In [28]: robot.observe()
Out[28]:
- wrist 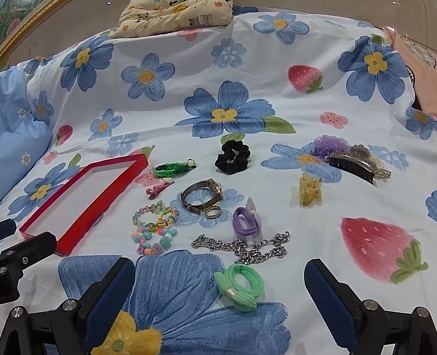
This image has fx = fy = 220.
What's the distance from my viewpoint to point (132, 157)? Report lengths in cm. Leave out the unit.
48.5

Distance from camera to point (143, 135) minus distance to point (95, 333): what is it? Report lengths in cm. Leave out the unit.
53.1

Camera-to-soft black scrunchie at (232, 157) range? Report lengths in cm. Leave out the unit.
39.2

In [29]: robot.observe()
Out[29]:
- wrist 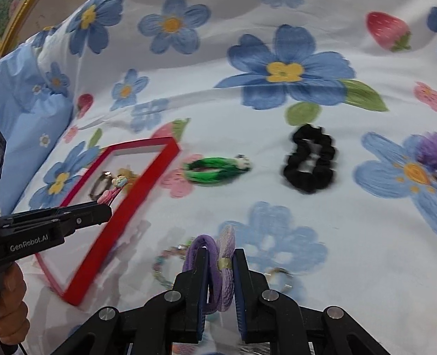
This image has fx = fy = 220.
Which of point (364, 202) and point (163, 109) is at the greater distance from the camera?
point (163, 109)

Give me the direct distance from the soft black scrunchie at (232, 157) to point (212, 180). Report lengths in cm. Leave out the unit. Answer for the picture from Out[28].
8.1

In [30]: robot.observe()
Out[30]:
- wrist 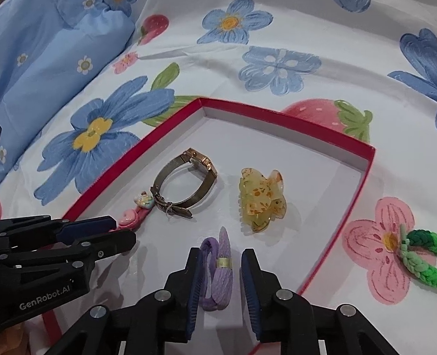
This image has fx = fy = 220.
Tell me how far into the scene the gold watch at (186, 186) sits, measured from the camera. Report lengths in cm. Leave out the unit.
19.8

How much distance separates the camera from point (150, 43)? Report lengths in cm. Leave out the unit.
42.3

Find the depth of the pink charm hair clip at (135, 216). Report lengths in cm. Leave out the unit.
18.2

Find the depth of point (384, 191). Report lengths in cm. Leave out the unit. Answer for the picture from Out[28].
25.8

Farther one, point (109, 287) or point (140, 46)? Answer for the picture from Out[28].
point (140, 46)

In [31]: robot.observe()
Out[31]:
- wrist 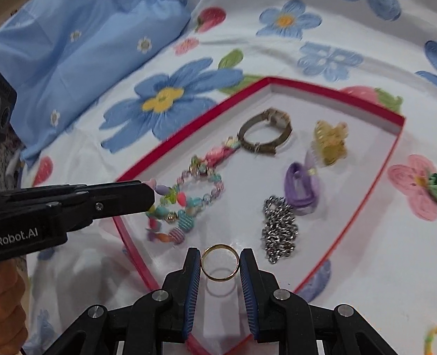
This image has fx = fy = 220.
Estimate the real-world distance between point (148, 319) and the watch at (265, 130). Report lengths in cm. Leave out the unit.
23.1

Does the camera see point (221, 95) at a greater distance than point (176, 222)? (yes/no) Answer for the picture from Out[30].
yes

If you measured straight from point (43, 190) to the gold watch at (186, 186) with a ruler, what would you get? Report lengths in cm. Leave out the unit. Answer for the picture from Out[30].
24.9

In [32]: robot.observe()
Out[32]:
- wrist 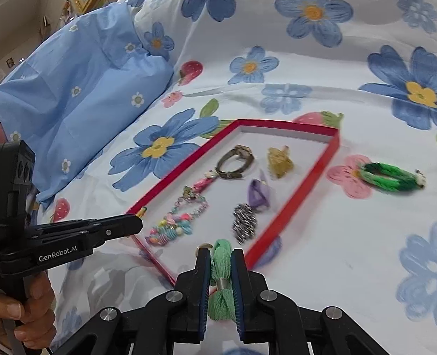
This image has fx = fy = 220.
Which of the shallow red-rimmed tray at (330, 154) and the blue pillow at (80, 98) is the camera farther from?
blue pillow

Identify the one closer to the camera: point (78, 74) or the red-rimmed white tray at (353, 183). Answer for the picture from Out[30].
red-rimmed white tray at (353, 183)

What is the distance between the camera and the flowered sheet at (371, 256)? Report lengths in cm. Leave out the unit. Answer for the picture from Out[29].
13.9

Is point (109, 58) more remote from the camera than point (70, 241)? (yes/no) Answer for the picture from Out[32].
yes

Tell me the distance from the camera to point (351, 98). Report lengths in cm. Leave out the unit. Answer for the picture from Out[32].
32.9

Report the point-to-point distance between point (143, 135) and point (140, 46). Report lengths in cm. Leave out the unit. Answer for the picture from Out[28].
32.5

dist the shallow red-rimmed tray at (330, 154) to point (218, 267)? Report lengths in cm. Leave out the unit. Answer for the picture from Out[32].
22.6

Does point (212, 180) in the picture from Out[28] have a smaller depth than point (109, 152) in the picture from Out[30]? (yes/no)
no

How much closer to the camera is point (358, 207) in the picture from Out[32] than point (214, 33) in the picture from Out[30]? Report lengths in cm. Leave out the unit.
14.6

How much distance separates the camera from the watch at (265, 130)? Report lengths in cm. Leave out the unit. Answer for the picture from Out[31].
24.9

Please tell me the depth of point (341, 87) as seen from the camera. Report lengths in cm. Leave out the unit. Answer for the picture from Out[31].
26.3

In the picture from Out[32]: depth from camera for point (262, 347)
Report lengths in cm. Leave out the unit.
11.3

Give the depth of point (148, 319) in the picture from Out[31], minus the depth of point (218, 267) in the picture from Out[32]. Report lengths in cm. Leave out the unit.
-5.3

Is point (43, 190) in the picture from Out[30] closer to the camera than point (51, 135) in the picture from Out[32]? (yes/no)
yes

